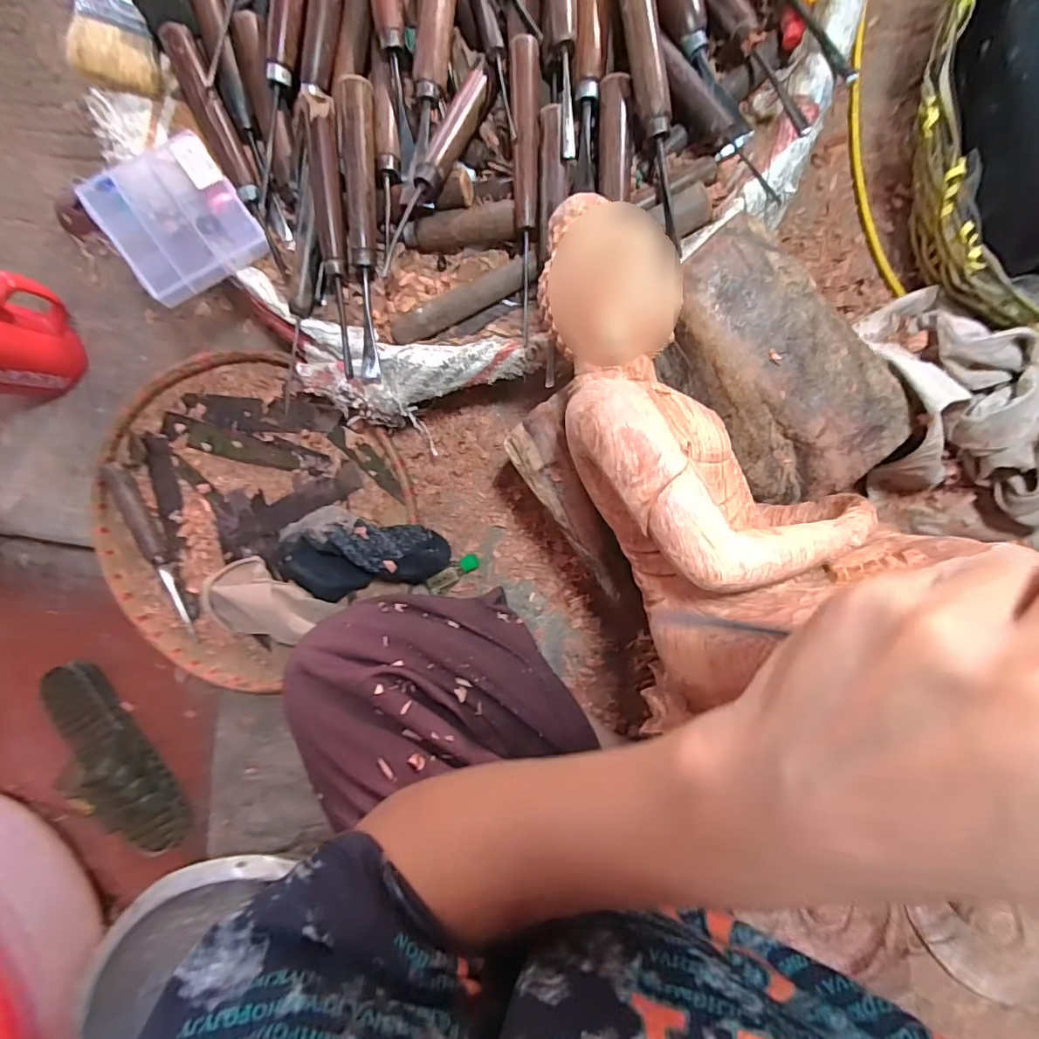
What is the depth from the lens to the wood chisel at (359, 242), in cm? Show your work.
Edges: (352, 74), (377, 380)
Physical span across the line of sight: about 20.7 cm
Span in pixels = sqrt((377 - 352)^2 + (380 - 74)^2) = 307 px
Focal length: about 530 px
Depth = focal length * physical span / span in pixels = 530 * 20.7 / 307 = 35.7 cm
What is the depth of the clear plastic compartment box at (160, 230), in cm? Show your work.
Edges: (130, 159), (217, 284)
Physical span across the line of sight: about 10.4 cm
Span in pixels = sqrt((217 - 130)^2 + (284 - 159)^2) = 152 px
Depth = focal length * physical span / span in pixels = 530 * 10.4 / 152 = 36.3 cm
